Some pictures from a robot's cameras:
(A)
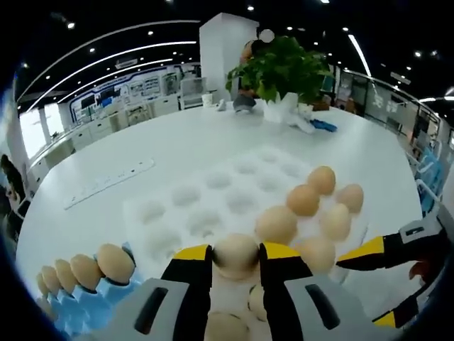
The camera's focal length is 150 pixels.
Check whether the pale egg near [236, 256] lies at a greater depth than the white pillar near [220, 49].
Nope
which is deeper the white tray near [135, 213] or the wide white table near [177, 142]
wide white table
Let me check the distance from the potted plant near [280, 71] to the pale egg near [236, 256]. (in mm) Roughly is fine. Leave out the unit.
461
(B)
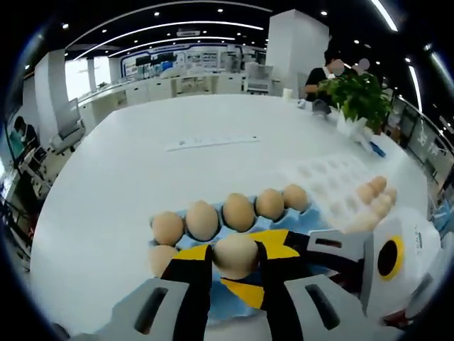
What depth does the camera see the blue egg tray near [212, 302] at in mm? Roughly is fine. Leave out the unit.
117
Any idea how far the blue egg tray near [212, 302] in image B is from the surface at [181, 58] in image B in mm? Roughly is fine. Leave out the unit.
7197
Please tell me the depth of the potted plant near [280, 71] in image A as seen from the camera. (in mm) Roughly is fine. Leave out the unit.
351
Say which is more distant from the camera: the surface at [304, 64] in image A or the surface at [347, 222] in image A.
surface at [304, 64] in image A
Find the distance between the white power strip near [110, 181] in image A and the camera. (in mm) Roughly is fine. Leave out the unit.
277
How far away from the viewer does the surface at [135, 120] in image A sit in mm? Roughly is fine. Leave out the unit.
4226
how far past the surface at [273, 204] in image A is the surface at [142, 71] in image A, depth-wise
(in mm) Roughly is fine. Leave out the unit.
4164
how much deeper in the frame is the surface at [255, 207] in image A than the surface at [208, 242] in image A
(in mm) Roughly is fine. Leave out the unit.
36
